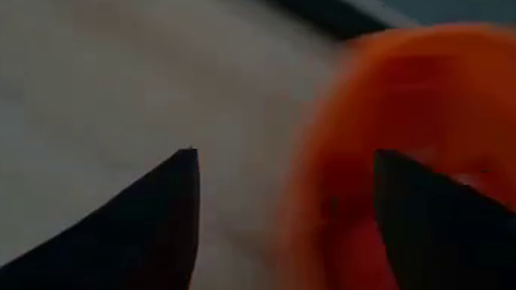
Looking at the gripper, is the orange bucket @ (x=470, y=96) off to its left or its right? For the orange bucket @ (x=470, y=96), it's right.
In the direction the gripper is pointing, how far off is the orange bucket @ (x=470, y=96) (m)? 0.081 m or so.
